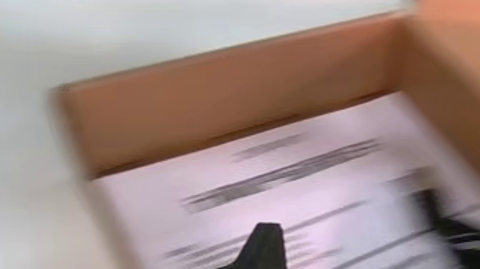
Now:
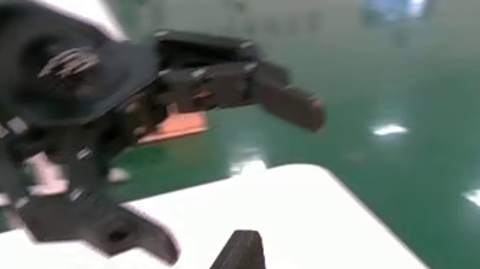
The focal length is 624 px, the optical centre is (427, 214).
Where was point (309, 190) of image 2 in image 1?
out of view
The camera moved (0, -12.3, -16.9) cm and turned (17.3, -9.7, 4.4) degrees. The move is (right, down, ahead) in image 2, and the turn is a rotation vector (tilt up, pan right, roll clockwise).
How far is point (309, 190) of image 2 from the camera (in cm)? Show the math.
Same point in image 1: out of view, so can't triangulate
Depth by eye ≈ 85.1 cm
